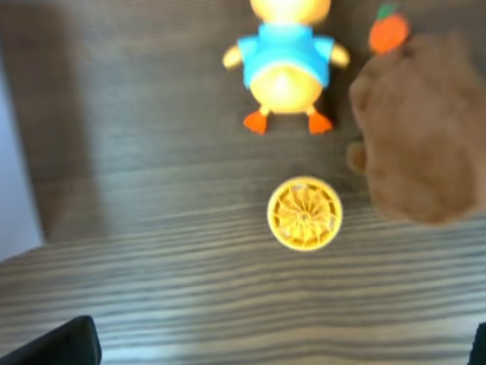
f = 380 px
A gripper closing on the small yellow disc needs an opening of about 5 centimeters.
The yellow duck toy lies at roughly 23 centimeters from the camera.
